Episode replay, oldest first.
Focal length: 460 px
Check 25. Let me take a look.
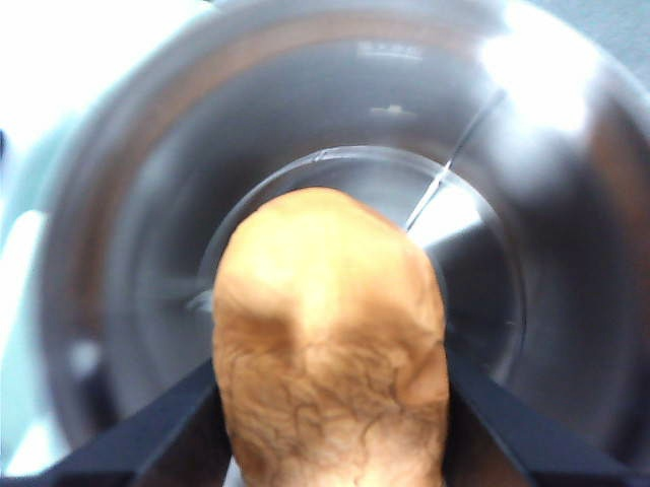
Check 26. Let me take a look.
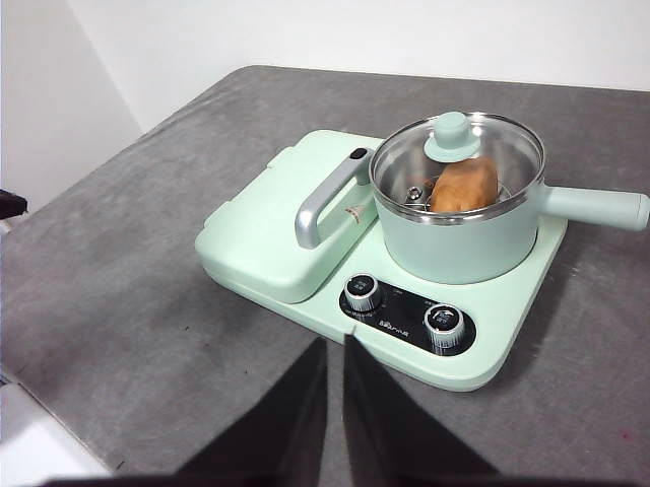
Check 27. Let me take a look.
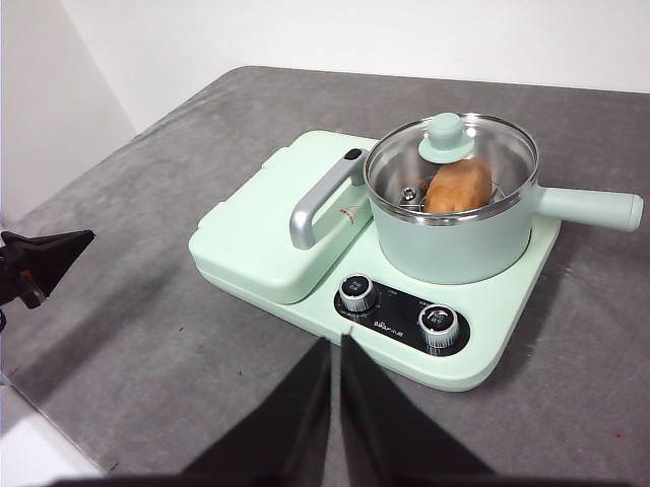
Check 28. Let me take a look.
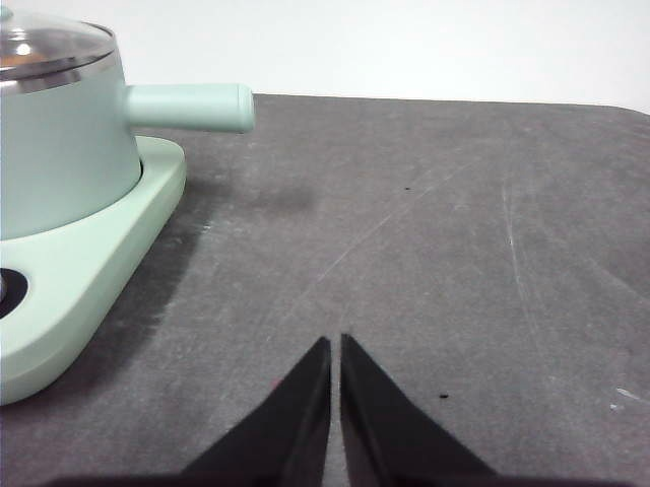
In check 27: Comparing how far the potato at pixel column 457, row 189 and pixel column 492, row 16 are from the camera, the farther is pixel column 492, row 16.
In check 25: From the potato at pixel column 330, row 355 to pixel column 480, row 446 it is 32 mm.
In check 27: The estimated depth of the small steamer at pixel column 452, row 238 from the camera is 392 mm.
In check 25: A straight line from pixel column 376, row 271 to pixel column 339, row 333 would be 13 mm long.
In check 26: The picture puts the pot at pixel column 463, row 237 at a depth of 389 mm.
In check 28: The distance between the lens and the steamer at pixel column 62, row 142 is 256 mm.
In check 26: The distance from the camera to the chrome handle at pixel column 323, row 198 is 466 mm.
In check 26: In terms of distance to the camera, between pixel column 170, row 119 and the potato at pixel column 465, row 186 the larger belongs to pixel column 170, row 119.
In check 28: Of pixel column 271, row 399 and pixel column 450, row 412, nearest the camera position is pixel column 271, row 399.
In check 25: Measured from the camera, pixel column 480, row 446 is 82 mm away.
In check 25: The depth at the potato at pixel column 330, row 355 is 79 mm.
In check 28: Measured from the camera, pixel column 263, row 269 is 336 mm away.
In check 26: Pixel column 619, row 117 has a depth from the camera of 639 mm.
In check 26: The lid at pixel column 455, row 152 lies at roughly 400 mm from the camera.
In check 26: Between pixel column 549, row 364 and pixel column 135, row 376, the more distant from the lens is pixel column 135, row 376.
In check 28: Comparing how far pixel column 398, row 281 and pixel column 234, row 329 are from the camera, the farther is pixel column 398, row 281.
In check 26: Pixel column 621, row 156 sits 583 mm from the camera.
